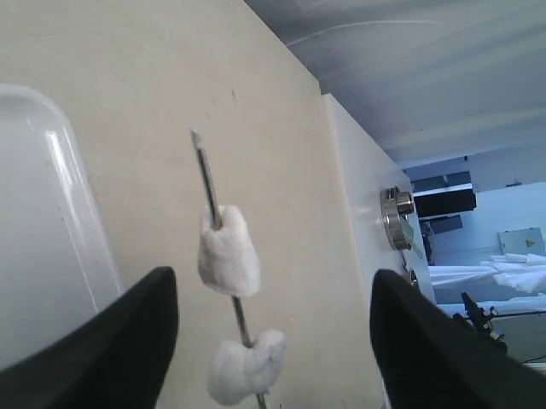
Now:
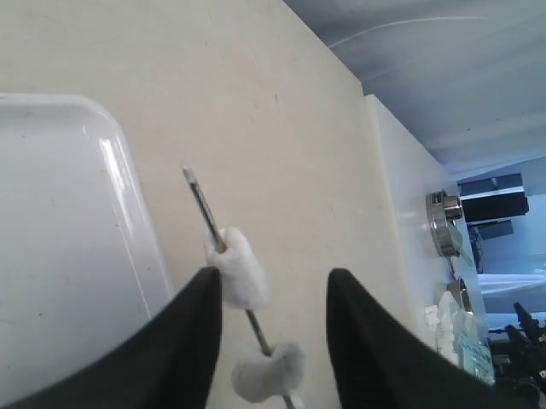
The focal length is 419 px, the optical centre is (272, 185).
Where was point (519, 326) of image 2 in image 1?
[465, 315]
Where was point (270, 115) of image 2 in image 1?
[226, 110]
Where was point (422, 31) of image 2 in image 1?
[377, 33]
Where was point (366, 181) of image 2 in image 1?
[322, 177]
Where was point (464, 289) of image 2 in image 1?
[415, 280]
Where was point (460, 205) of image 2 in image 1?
[411, 201]
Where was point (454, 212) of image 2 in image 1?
[406, 207]
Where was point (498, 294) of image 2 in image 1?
[448, 286]
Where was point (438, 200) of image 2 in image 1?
[391, 196]
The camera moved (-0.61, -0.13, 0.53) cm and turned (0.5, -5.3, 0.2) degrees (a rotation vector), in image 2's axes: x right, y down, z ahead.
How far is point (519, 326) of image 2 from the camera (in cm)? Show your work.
Same point in image 1: (465, 315)
Lens distortion: small
Without the rotation = (465, 315) rotated by (-0.5, 5.3, -0.2) degrees = (515, 325)
Disparity in x = 515 - 519 = -4 px, too small to triangulate
Estimated depth: about 174.9 cm
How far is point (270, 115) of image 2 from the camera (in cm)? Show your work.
Same point in image 1: (226, 110)
Lens distortion: small
Without the rotation = (226, 110) rotated by (-0.5, 5.3, -0.2) degrees = (265, 114)
Disparity in x = 265 - 270 = -5 px, too small to triangulate
Estimated depth: about 50.3 cm
